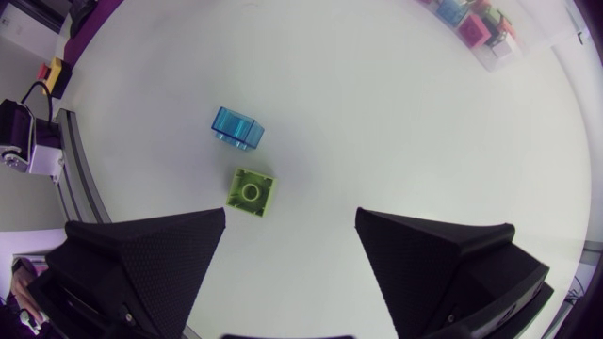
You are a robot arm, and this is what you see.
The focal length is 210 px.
How far off is the spot at (x=469, y=155) from whoever took this picture? Reply in plain English. Looks like 16.0 cm.
i need the depth for the blue brick located at (x=236, y=127)
Reply in plain English. Roughly 15.4 cm from the viewpoint.
Could you estimate how far the spot at (x=224, y=248) is from the camera? Reply in plain English. Looks like 17.6 cm.
I'm trying to figure out how much farther back the spot at (x=187, y=39) is than the green brick located at (x=252, y=191). Any idea? Reply in plain English. 4.1 cm farther.
